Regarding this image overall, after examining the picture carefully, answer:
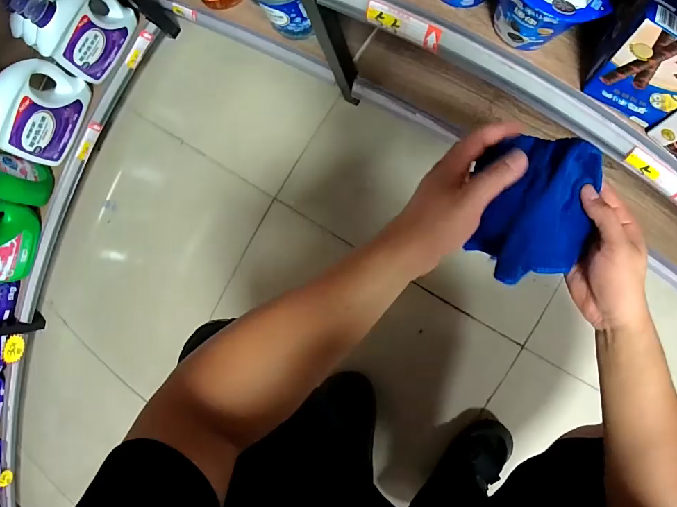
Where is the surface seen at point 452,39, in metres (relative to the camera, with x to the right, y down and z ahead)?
(0.118, -0.236, 0.411)

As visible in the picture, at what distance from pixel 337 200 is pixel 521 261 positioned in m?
0.574

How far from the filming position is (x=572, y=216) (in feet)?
1.131

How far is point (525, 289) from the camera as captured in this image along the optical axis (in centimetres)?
79.1

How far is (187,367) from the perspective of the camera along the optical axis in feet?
1.087

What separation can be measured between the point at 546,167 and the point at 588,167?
0.134 ft

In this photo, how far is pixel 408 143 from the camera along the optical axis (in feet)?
2.867

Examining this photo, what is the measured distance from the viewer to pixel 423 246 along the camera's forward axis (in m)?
0.347

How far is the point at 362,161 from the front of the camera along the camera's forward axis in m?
0.879

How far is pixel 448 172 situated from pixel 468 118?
1.351 ft

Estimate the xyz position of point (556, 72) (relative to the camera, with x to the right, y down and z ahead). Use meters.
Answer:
(0.225, -0.195, 0.379)

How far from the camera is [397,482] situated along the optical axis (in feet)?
2.656

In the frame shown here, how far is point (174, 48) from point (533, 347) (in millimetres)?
1130

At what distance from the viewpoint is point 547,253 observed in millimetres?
349

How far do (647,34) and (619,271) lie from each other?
20.8 cm

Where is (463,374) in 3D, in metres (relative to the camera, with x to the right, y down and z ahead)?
(0.249, 0.250, 0.817)

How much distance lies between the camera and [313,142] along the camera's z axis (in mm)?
888
